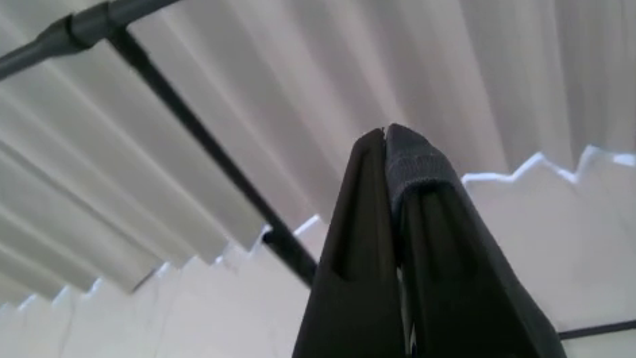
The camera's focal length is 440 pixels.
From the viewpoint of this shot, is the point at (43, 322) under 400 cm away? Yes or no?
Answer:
yes
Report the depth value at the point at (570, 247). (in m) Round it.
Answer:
roughly 1.20 m
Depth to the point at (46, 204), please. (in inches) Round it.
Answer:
roughly 64 in
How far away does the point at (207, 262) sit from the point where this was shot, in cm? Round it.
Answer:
roughly 179 cm
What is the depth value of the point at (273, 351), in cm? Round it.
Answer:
roughly 144 cm
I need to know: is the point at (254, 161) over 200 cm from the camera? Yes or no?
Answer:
no
